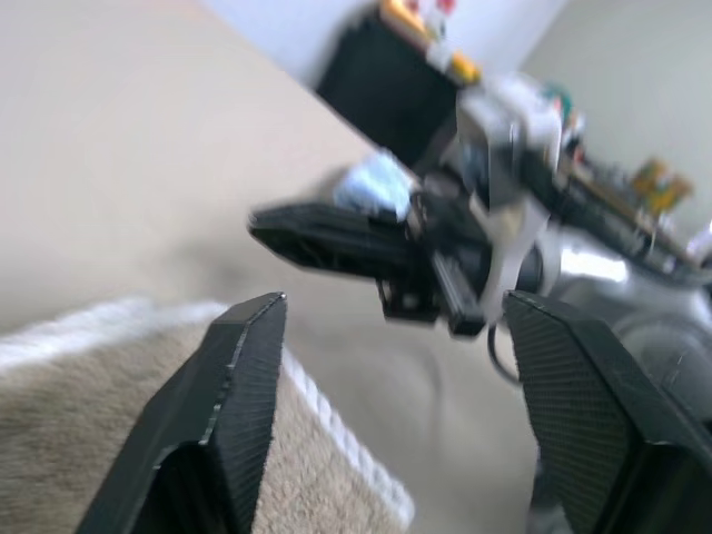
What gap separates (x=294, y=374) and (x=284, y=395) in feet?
0.050

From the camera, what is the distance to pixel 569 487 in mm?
74

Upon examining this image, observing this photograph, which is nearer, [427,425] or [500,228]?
[500,228]

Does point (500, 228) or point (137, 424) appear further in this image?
point (500, 228)

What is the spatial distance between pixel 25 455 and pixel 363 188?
29.3 cm

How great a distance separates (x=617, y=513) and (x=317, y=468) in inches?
5.85

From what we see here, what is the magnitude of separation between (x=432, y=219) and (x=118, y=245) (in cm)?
16.1

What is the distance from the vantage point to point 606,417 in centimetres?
6.4

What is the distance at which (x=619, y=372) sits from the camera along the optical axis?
0.067 m

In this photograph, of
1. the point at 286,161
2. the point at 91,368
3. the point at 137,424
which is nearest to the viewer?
the point at 137,424

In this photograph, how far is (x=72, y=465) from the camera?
14.1 cm

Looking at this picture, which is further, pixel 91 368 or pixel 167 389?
pixel 91 368

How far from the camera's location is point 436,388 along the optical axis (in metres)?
0.278

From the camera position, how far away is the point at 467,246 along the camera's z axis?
0.195 m

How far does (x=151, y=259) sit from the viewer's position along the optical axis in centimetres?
23.1

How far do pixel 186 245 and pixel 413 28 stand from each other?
1.057 meters

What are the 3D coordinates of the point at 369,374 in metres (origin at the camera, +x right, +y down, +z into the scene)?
(0.008, 0.061, 0.255)

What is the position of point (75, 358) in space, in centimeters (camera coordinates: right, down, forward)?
(-10.9, 3.5, 16.9)

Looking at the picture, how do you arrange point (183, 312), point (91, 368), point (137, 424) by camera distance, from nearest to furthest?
point (137, 424) → point (91, 368) → point (183, 312)

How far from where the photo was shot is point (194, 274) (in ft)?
0.783

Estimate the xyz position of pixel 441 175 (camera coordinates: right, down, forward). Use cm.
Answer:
(4.2, -4.7, 21.8)

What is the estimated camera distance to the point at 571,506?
7.3 centimetres
